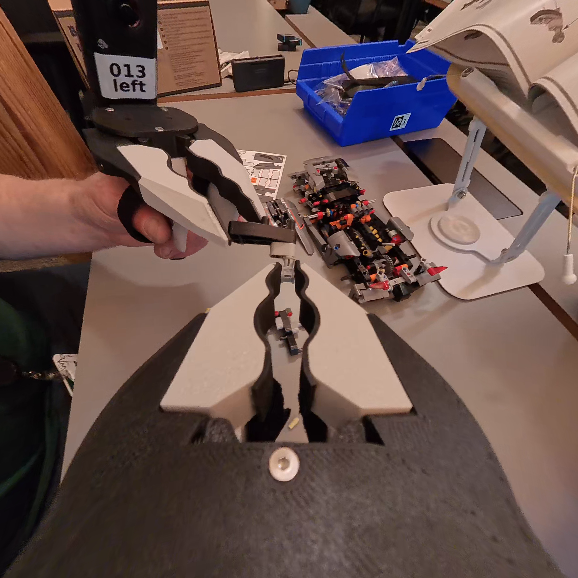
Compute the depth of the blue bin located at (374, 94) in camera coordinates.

About 17.7 in from the camera.

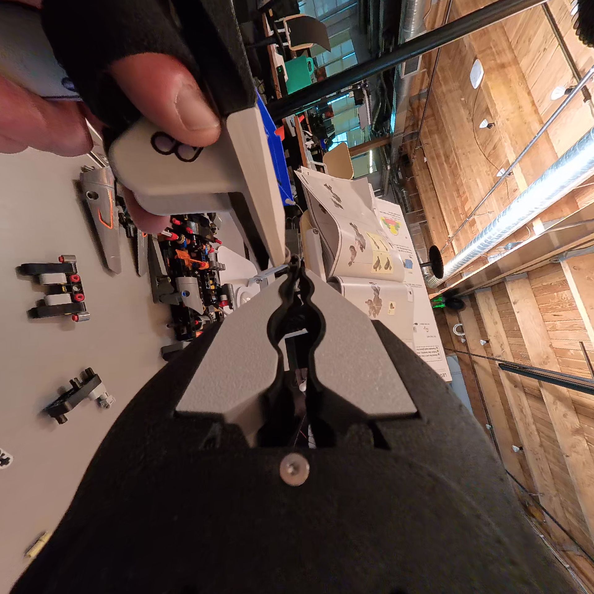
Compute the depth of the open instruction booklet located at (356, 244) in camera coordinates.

About 16.9 in from the camera.

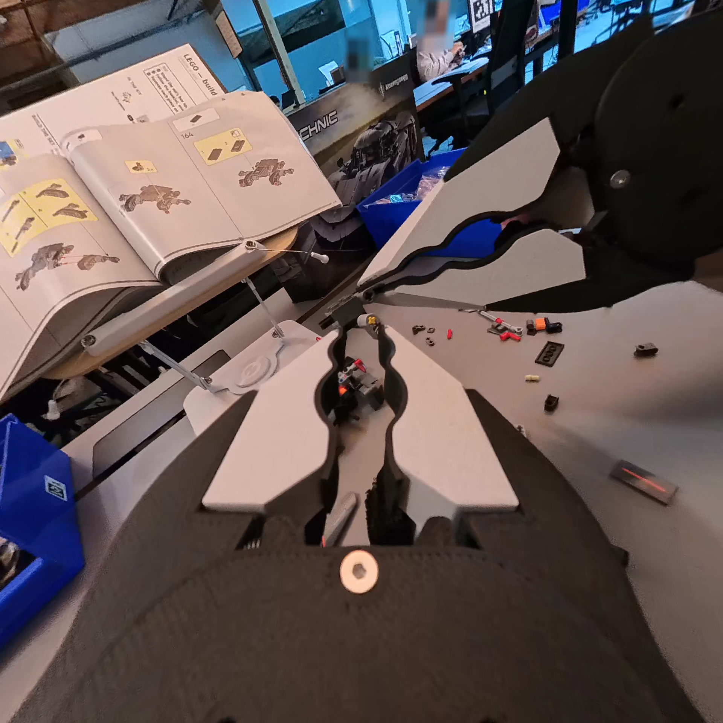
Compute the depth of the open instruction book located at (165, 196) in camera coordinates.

About 13.0 in from the camera.

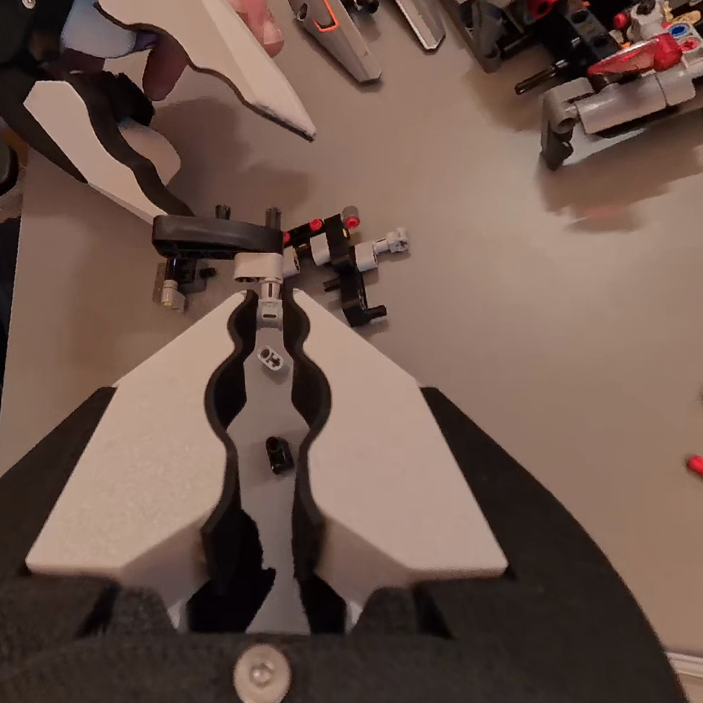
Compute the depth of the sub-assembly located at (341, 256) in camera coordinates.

About 8.4 in from the camera.

